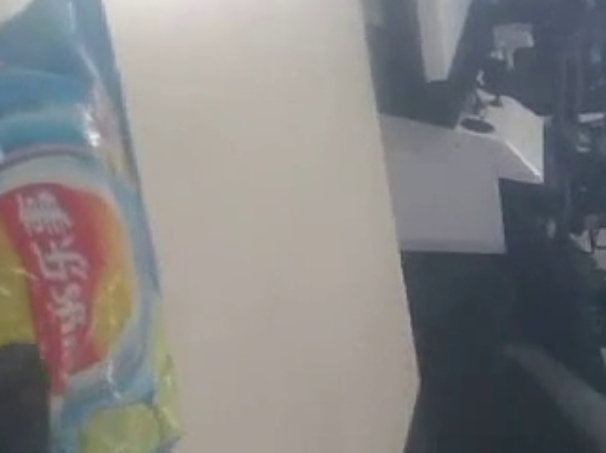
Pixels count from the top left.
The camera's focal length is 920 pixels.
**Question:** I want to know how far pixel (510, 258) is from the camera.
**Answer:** Approximately 1.890 m.

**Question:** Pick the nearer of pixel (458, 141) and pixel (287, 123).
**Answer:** Closer: pixel (287, 123)

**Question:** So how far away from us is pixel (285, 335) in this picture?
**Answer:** Close to 0.458 m.

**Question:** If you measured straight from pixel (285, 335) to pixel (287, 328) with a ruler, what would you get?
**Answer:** 0.005 m

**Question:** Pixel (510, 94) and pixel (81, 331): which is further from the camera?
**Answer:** My answer is pixel (510, 94).

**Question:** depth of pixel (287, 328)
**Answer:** 0.462 m from the camera.

